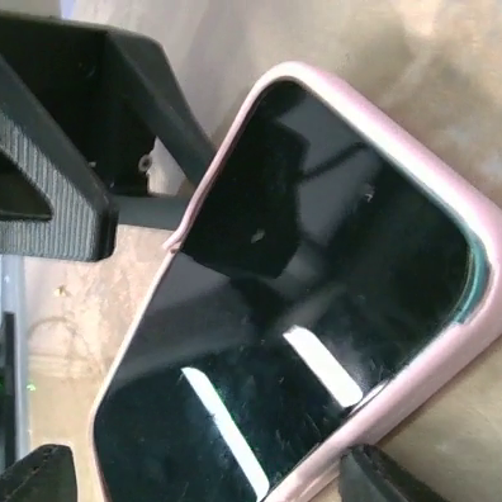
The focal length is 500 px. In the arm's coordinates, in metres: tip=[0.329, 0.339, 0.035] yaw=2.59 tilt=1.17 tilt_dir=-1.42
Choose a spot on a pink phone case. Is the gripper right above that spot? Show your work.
Pink phone case: pixel (463, 341)
Where the gripper would land: (278, 474)
Gap right in the image ≈ 0.044 m
Gap up in the image ≈ 0.020 m
Image right, in the arm's axes = (cos(yaw), sin(yaw)) = (cos(2.59), sin(2.59)) = (-0.852, 0.524)
Image up, in the arm's axes = (-sin(yaw), cos(yaw)) = (-0.524, -0.852)
Move = gap right × image right + gap up × image up = 0.044 × (-0.852, 0.524) + 0.020 × (-0.524, -0.852) = (-0.048, 0.006) m
Target = tip + move = (0.329, 0.339) + (-0.048, 0.006) = (0.281, 0.345) m
Length of the move = √((-0.048)² + 0.006²) = 0.048 m
Lined up (within 0.02 m)? 0.048 ≥ 0.02, so no
